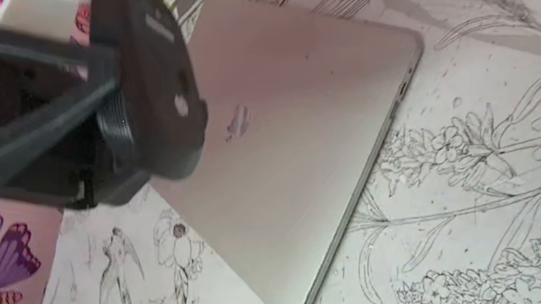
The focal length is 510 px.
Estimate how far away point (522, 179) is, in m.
0.282
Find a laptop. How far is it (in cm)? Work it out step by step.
Location: (303, 78)
Edge pixels: (218, 254), (318, 15)
Size in the image = √((318 − 218)² + (254 − 15)²) = 259 px
Actual size ≈ 21.3 cm
Distance from the camera = focal length × actual size / size in the image = 510 × 21.3 / 259 = 41.9 cm
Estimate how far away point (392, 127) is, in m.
0.359
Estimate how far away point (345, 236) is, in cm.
36.5
